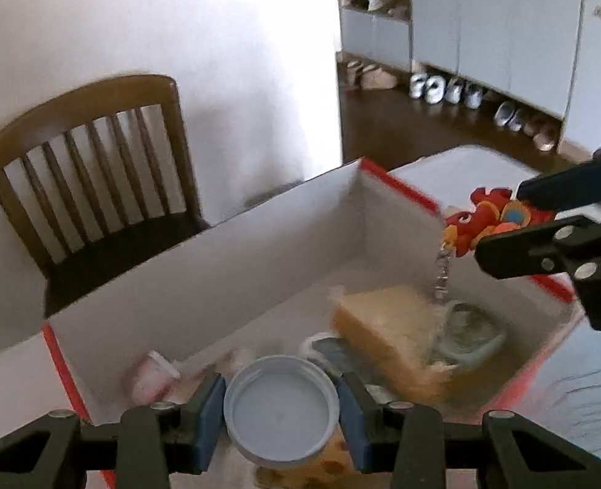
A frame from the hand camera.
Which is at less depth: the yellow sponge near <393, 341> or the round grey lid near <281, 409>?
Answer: the round grey lid
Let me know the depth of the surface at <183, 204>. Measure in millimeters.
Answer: 1091 millimeters
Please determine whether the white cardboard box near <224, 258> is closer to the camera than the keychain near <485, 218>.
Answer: no
